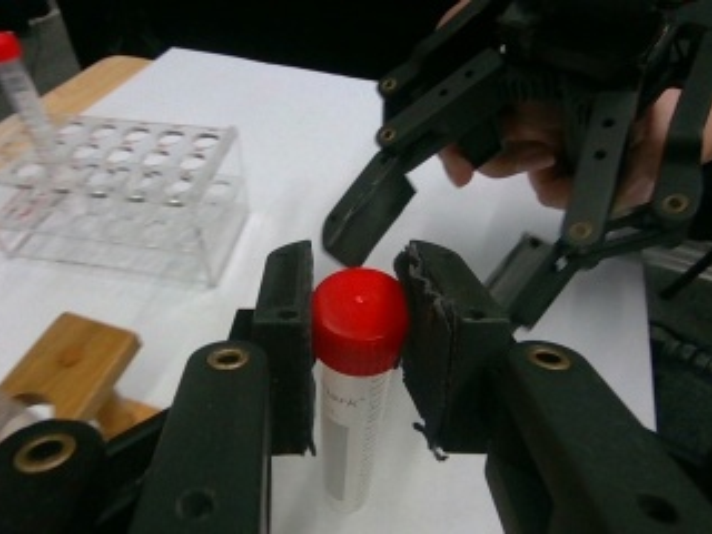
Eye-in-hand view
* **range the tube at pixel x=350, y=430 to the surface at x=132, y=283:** 9.7 inches
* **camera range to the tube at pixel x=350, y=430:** 4.3 inches
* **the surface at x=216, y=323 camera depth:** 11.4 inches
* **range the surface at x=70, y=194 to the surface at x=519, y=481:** 11.6 inches
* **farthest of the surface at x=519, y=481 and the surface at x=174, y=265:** The surface at x=174, y=265
